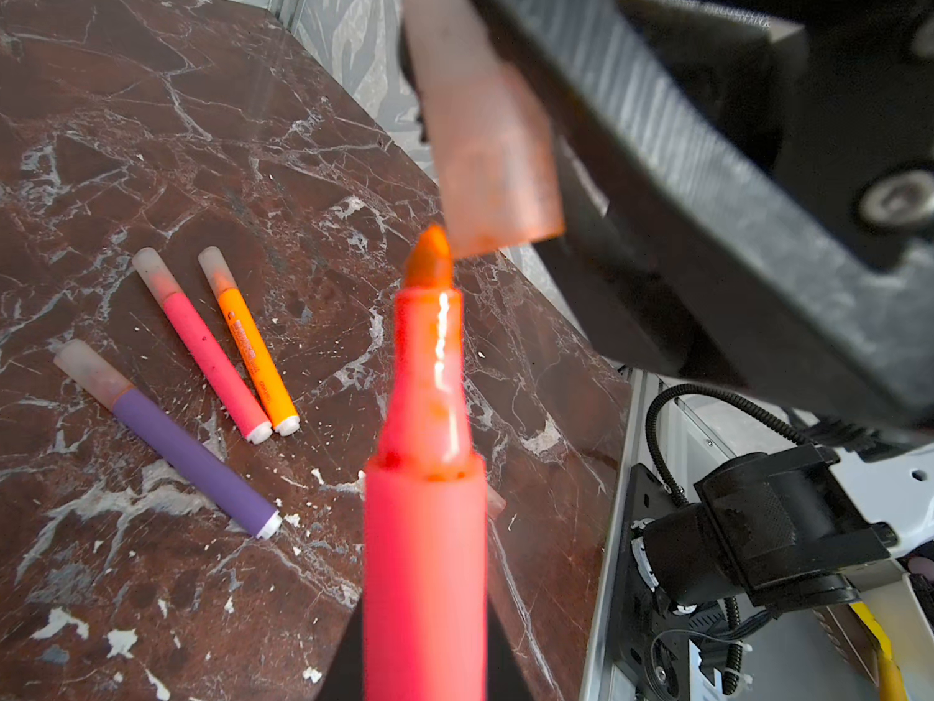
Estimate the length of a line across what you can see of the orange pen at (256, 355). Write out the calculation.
True size: about 13.4 cm
Endpoints: (209, 247), (290, 433)
Apparent size = sqrt((290 - 209)^2 + (433 - 247)^2) = 203 px
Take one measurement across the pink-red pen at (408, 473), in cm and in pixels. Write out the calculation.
True size: about 1.4 cm
Endpoints: (365, 473), (486, 474)
Apparent size = sqrt((486 - 365)^2 + (474 - 473)^2) = 121 px
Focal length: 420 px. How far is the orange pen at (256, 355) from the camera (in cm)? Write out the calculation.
Depth = focal length * true size / apparent size = 420 * 13.4 / 203 = 27.7 cm
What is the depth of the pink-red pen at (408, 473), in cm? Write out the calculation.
Depth = focal length * true size / apparent size = 420 * 1.4 / 121 = 4.9 cm
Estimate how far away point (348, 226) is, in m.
0.409
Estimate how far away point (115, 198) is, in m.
0.283
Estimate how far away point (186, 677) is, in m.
0.075
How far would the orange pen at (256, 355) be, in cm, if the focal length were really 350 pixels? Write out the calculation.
Depth = focal length * true size / apparent size = 350 * 13.4 / 203 = 23.1 cm
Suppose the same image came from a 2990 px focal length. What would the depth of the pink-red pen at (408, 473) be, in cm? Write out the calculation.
Depth = focal length * true size / apparent size = 2990 * 1.4 / 121 = 34.6 cm
